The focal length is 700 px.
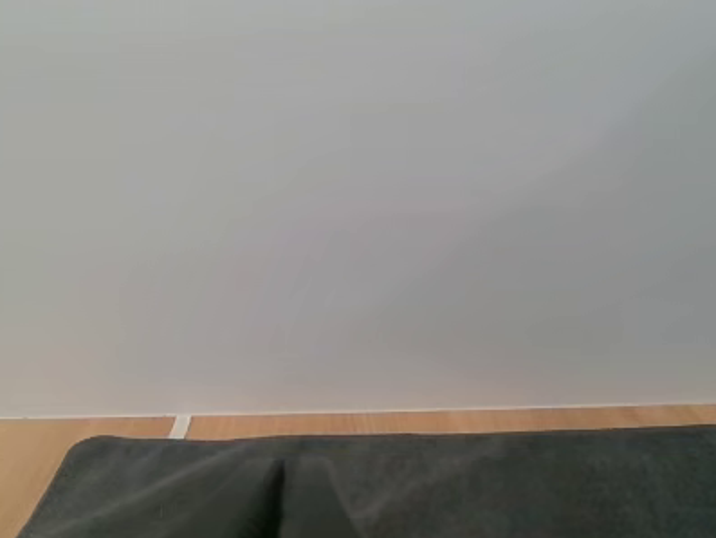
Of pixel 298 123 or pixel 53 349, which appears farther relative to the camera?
pixel 53 349

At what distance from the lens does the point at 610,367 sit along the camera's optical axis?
51.4cm

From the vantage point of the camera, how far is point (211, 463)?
46.0cm

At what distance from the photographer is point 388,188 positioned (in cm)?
46.7

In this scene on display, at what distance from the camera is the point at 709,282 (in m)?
0.489

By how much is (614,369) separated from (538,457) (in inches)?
3.98

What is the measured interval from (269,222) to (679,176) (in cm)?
27.2

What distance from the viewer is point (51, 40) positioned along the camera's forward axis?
1.423 feet

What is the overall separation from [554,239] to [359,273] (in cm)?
13.5

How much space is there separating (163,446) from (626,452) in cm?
31.9

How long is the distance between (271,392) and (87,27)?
0.275 meters

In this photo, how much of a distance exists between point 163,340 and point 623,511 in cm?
33.1

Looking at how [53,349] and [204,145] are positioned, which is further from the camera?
[53,349]

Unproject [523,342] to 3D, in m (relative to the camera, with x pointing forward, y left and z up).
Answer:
(0.507, -0.121, -0.054)

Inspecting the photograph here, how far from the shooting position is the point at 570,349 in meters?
0.509

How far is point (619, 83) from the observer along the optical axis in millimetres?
440

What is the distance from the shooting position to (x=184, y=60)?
43.7 centimetres

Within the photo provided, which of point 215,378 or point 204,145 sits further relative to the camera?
point 215,378

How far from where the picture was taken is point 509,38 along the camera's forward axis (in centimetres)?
43.1

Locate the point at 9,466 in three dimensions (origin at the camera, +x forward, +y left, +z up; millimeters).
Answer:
(477, 242, -137)

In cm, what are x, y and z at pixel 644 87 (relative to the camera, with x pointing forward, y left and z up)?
(44.1, -17.8, 11.2)
